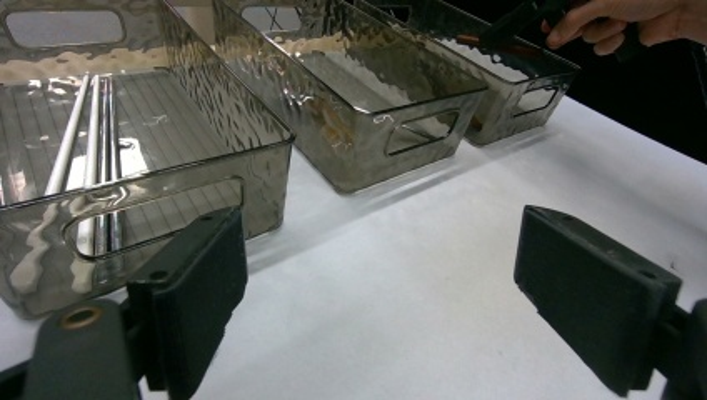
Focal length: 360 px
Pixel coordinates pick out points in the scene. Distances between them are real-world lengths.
Between point (459, 320) and point (401, 257), what's the distance? Tell me briefly.
=> Just about 2.3 in.
whats closer to the camera point (459, 320) or point (546, 114)
Tell me briefly.
=> Point (459, 320) is closer to the camera.
Is it point (459, 265) or point (419, 384) that's farther from the camera? Tell me briefly.
=> Point (459, 265).
Estimate the distance that separates point (372, 102) and point (419, 384). Tell me briefly.
=> I'd say 12.2 in.
Tell me how far into the scene point (401, 257) sits, measured from the camera. Tell me briefly.
=> Point (401, 257) sits about 10.2 in away.
